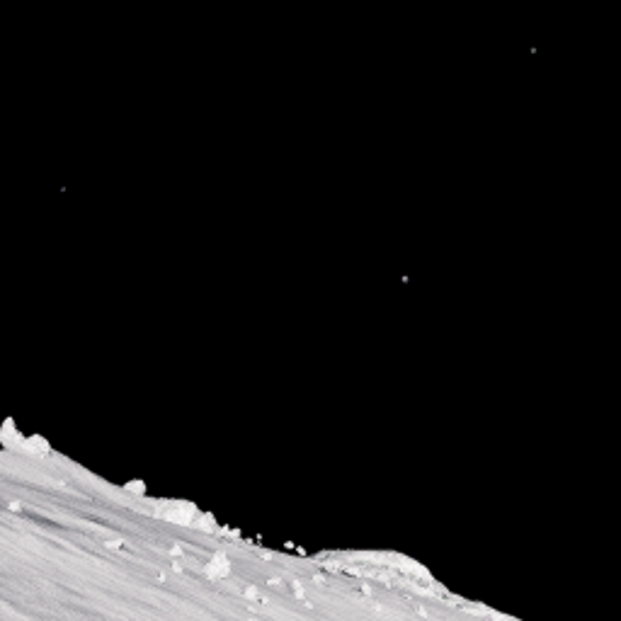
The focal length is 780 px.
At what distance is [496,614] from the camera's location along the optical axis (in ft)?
125

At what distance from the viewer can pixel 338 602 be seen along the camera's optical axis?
23.4 metres

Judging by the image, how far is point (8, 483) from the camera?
21.2 meters

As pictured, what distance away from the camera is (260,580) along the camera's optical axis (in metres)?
21.7

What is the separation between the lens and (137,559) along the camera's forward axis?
1771 cm

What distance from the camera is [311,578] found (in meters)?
24.8

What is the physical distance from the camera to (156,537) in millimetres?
21804

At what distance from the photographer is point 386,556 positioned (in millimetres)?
39353

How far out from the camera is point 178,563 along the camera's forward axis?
1918 centimetres

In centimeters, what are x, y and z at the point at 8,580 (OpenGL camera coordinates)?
(-447, -403, -1084)
